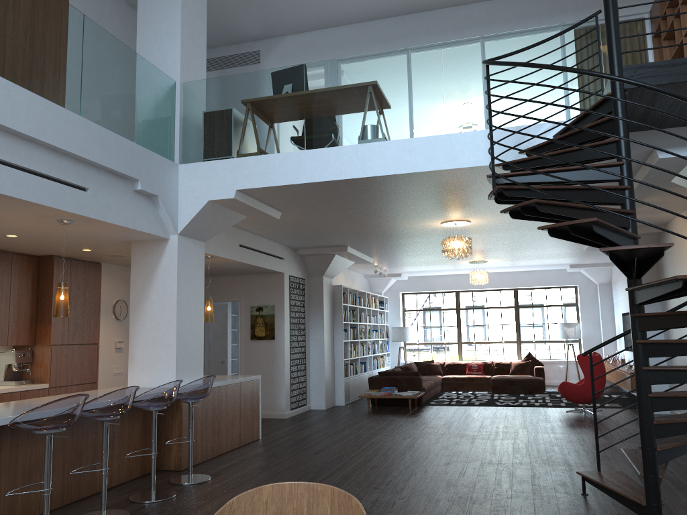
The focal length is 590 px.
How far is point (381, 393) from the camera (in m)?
11.136
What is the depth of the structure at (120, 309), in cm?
887.9
